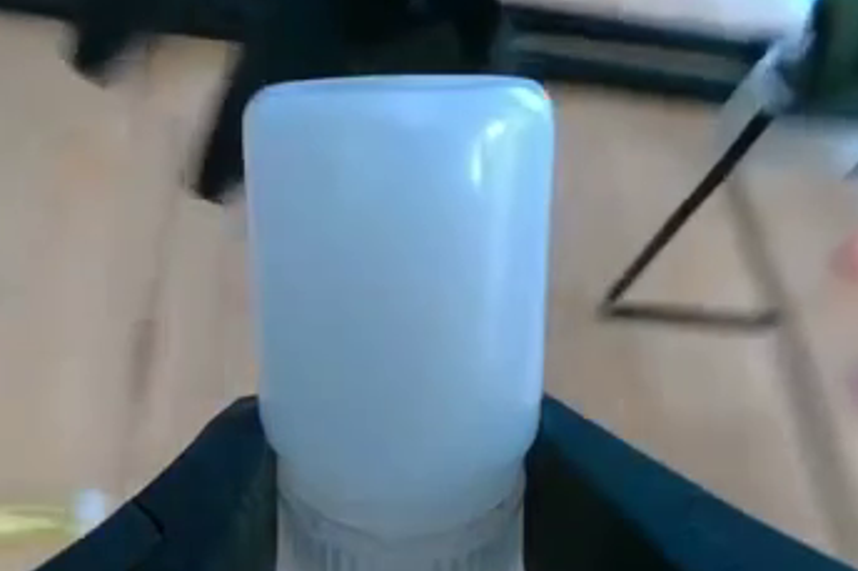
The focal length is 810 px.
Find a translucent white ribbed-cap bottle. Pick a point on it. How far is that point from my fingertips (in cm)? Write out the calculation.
Where the fingertips would meet: at (398, 428), depth ~ 10.9 cm
Translucent white ribbed-cap bottle: at (395, 163), depth ~ 7.9 cm
Ahead = object depth - fingertip depth = 7.9 - 10.9 = -3.0 cm
Right of the fingertips ~ -0.3 cm
Down from the fingertips ~ -3.1 cm
Total distance = sqrt(ahead**2 + right**2 + down**2) = sqrt((-3.0)**2 + (-0.3)**2 + (-3.1)**2) = 4.3 cm
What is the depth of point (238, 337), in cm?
47.1
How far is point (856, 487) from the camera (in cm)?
48.1
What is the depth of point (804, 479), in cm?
48.0
